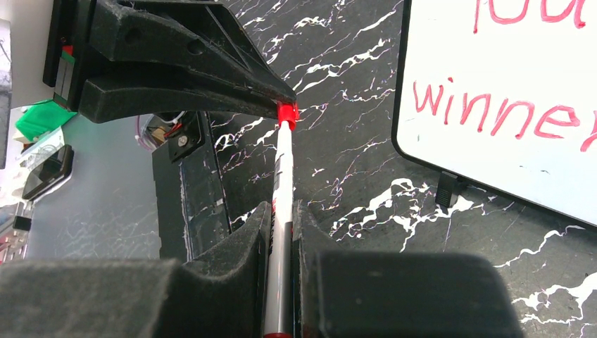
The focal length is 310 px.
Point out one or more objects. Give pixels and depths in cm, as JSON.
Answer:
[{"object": "white marker", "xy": [283, 165], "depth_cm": 16.0}]

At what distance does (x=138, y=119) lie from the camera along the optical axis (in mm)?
596

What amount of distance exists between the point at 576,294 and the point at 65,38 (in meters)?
0.34

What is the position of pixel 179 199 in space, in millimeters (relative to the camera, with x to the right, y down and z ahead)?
(-178, 41, 452)

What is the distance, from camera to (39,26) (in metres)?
0.12

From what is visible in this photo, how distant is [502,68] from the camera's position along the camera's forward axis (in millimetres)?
197

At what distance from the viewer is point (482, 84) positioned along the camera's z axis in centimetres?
21.0

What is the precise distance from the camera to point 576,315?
209mm

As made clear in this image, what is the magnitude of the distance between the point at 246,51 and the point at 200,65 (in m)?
0.05

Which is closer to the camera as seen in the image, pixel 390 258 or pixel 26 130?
pixel 390 258

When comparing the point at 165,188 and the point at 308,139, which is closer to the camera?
the point at 308,139

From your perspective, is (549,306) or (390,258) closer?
(390,258)

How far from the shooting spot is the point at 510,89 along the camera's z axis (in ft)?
0.66

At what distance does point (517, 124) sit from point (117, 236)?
544mm

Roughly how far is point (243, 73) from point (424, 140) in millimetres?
168

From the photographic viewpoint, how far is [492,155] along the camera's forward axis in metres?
0.23

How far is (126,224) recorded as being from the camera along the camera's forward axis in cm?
49.2

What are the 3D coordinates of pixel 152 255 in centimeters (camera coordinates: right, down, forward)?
(-20.8, 11.9, 43.0)
